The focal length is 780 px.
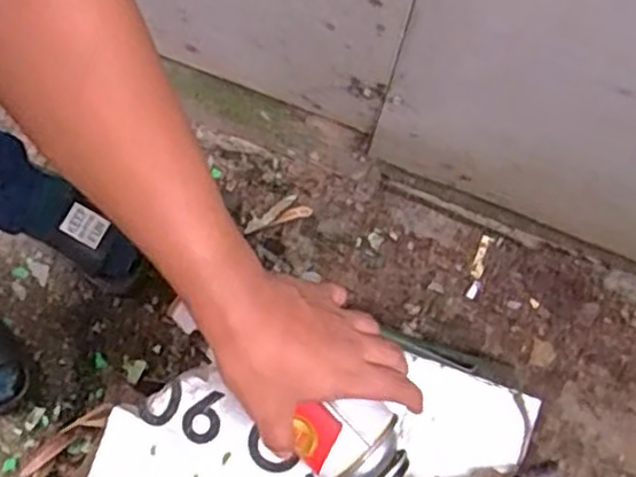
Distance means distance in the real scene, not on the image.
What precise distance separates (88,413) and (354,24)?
646 millimetres

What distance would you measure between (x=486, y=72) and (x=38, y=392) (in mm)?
727

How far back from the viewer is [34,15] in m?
0.322

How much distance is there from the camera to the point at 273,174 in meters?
1.085

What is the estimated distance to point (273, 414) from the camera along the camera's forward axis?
47.0 cm

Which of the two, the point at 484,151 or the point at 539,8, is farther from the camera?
the point at 484,151

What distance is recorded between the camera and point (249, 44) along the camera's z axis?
75.3 cm

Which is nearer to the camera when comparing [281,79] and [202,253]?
[202,253]

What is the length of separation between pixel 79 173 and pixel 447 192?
2.055 feet

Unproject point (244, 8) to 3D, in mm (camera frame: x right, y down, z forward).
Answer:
(-67, -206, 690)

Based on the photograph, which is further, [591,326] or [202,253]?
[591,326]

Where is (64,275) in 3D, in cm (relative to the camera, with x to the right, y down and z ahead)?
(-35.4, 5.1, 106.7)

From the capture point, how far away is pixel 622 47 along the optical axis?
54.4 centimetres

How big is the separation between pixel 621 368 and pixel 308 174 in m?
0.477

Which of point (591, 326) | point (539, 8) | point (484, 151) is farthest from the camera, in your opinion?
point (591, 326)

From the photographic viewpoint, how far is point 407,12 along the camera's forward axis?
0.608 meters

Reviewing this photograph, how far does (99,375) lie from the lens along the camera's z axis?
1046mm

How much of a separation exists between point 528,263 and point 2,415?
0.723m

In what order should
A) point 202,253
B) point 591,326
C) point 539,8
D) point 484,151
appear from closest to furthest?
point 202,253 → point 539,8 → point 484,151 → point 591,326

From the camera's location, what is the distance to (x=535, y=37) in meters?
0.576

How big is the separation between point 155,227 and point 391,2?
0.306m

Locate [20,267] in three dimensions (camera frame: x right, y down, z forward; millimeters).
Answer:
(-416, 40, 1065)

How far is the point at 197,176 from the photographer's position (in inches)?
15.51
